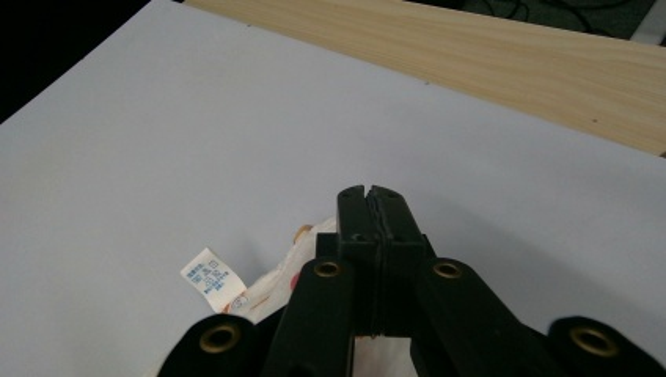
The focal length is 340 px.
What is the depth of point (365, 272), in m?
0.08
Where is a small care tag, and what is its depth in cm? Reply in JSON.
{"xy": [206, 272], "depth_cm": 17.3}
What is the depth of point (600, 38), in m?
0.22
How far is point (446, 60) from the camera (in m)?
0.26
